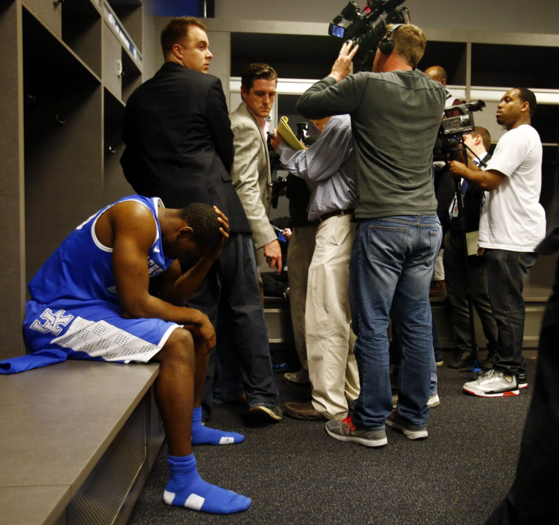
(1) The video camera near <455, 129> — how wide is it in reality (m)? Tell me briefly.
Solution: Looks like 0.17 metres.
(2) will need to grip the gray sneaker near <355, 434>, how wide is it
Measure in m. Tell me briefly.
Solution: 0.11 metres, roughly.
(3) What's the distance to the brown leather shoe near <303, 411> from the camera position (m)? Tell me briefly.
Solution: Roughly 3.58 metres.
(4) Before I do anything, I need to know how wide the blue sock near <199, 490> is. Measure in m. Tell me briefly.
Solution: Maybe 0.11 metres.
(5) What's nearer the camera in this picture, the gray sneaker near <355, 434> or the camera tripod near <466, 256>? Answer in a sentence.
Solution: I'd say the gray sneaker.
